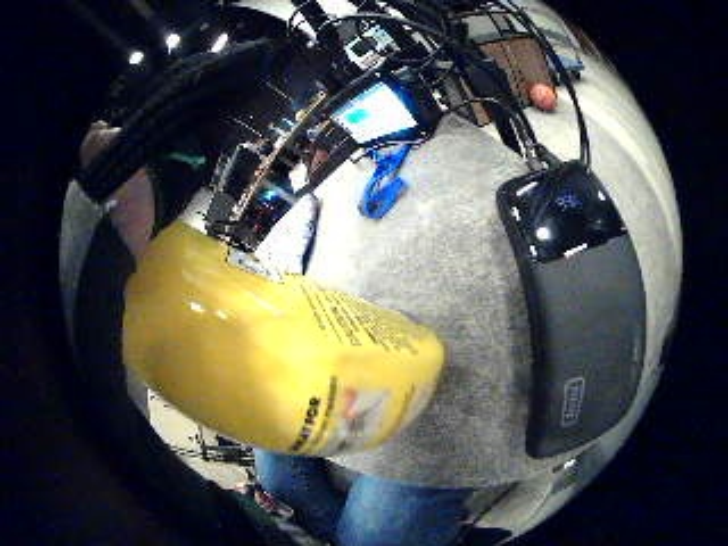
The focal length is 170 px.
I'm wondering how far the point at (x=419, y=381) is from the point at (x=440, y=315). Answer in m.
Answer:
The distance is about 0.042 metres.
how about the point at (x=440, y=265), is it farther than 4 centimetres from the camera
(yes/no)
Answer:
Yes
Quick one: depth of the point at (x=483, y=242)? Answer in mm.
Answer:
I'd say 93 millimetres.
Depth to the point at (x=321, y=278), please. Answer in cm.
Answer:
The point at (x=321, y=278) sits about 18.5 centimetres away.
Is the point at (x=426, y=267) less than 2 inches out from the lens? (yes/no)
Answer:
No
